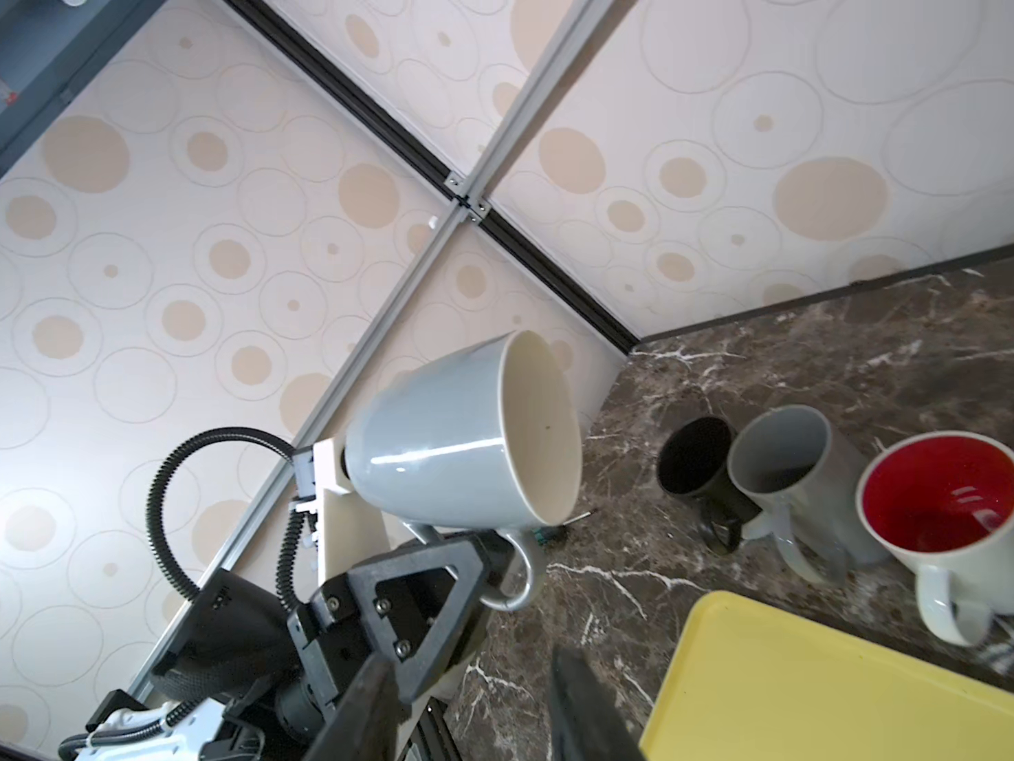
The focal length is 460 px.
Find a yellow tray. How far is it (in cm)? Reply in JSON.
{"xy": [802, 726], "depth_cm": 35.0}
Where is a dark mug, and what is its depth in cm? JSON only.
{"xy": [692, 457], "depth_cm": 50.2}
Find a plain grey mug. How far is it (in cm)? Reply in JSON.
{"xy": [463, 445], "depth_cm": 18.6}
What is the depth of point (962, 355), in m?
0.402
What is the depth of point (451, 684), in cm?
81.5
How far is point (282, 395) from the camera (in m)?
0.749
